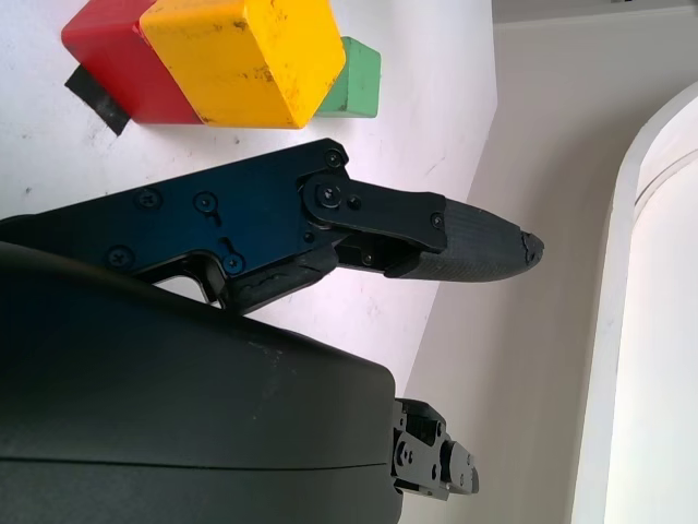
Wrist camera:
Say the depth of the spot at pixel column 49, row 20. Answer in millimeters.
approximately 168 millimeters
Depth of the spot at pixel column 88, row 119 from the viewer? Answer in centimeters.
approximately 19 centimeters
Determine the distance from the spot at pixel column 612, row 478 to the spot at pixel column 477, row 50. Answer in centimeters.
approximately 73 centimeters
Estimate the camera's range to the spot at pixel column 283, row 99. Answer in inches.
approximately 6 inches
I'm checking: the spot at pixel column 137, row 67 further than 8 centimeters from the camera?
yes
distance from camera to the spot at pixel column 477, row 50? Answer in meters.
approximately 0.71 meters
